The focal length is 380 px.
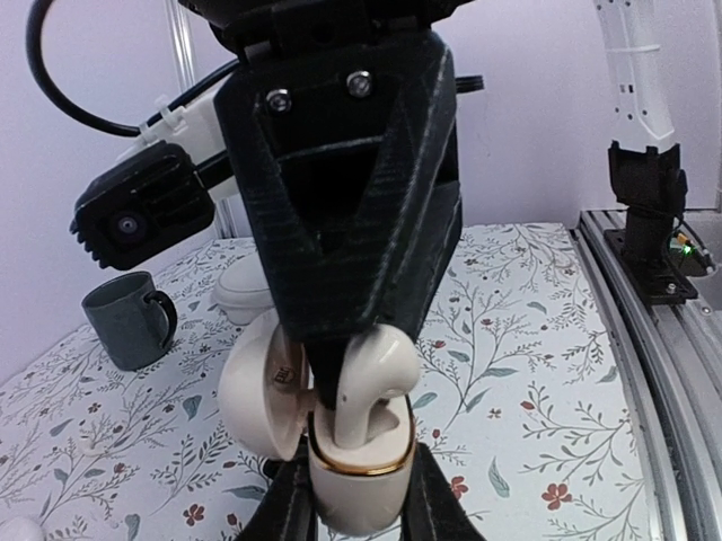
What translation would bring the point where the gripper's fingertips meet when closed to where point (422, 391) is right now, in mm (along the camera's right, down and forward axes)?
(50, 47, 194)

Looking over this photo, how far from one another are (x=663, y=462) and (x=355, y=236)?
0.253 m

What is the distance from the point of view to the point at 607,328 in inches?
11.94

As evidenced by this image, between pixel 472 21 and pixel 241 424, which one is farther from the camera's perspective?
pixel 472 21

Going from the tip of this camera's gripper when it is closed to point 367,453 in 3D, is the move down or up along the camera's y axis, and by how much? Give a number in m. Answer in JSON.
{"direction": "up", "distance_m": 0.017}

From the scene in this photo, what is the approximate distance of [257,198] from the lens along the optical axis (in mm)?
78

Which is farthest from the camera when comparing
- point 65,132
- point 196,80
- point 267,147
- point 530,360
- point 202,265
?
point 196,80

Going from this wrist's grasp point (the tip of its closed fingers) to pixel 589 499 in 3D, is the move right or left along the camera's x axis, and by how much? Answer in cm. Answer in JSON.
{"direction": "right", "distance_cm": 13.3}

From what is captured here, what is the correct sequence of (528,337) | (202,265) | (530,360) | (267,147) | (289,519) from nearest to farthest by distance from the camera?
(289,519) < (267,147) < (530,360) < (528,337) < (202,265)

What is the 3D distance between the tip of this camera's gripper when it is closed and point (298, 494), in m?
0.032

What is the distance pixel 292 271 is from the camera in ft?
0.223

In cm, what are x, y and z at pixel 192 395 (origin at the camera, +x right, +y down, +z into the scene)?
(-15.5, 12.2, 32.4)

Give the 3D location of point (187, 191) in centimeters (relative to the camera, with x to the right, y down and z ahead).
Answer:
(-6.3, -2.8, 13.3)

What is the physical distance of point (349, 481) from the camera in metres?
0.063

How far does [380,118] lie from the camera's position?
0.094 meters

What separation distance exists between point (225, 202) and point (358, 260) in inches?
32.45

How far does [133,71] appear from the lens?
0.592m

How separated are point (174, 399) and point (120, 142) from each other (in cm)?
50.8

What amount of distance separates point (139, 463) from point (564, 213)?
2.260 feet

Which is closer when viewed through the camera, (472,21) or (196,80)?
(472,21)

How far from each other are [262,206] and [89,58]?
71.2 cm

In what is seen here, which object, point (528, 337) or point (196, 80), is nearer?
point (528, 337)

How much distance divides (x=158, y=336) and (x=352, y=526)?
0.390 metres

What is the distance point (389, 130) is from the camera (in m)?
0.079

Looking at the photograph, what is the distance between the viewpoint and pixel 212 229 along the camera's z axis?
0.820 m

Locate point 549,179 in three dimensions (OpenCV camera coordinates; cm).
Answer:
(32.5, -14.5, 58.6)

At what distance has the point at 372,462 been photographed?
0.212 ft
